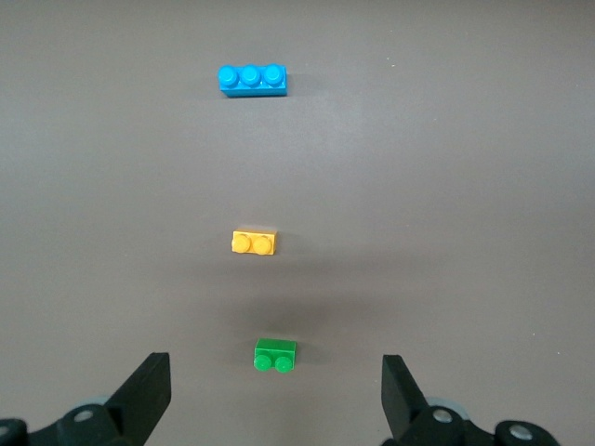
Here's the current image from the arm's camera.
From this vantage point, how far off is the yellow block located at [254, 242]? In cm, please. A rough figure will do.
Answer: Approximately 53 centimetres.
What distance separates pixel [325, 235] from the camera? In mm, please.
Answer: Approximately 571 millimetres.
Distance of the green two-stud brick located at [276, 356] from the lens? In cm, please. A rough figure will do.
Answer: Approximately 56 centimetres.
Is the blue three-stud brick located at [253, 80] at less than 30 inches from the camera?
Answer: Yes.
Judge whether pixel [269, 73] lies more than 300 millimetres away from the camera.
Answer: Yes.
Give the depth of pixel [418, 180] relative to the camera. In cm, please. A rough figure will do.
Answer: Approximately 55 centimetres.
